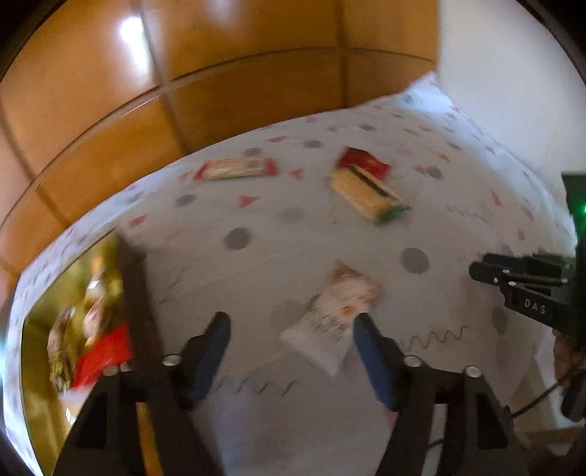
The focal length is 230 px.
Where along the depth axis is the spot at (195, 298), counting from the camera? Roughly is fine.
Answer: 20 centimetres
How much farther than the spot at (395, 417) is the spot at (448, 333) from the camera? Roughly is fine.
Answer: 3 centimetres
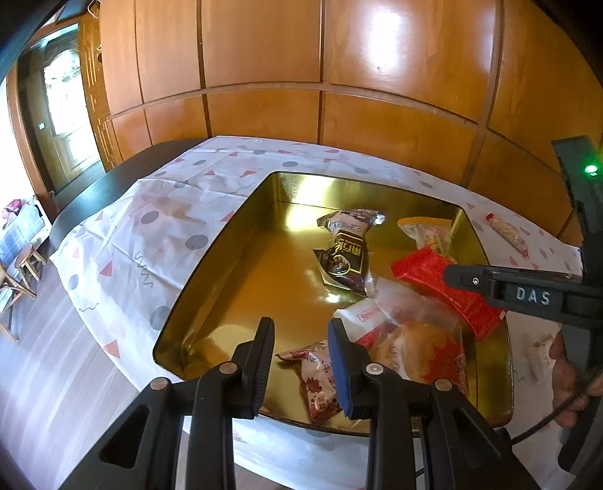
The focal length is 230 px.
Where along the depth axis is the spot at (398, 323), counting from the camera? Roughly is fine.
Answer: 16 centimetres
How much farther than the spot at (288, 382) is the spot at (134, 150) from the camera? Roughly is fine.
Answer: 67 centimetres
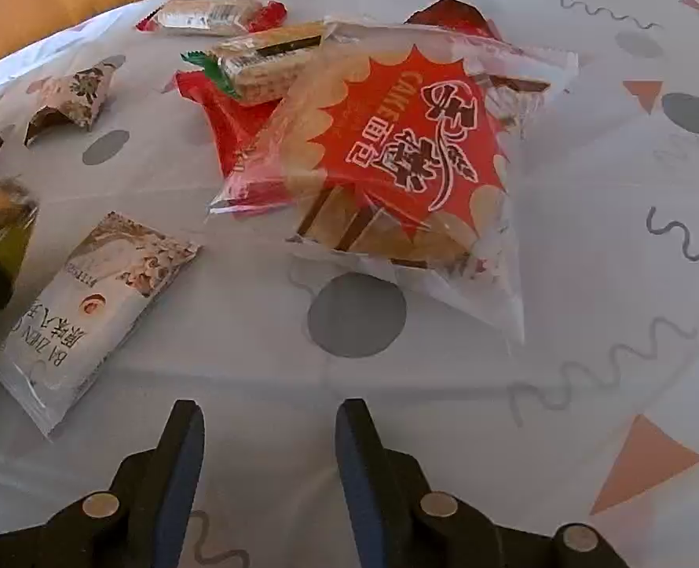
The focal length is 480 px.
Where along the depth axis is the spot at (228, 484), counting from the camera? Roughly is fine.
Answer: 12 centimetres
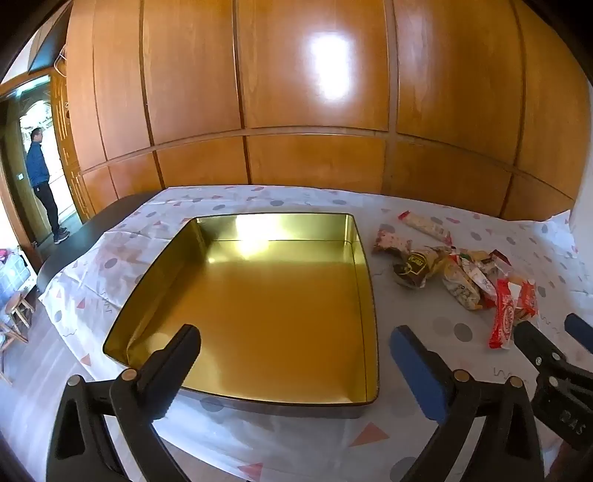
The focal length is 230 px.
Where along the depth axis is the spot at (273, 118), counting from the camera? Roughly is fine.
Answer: 51 centimetres
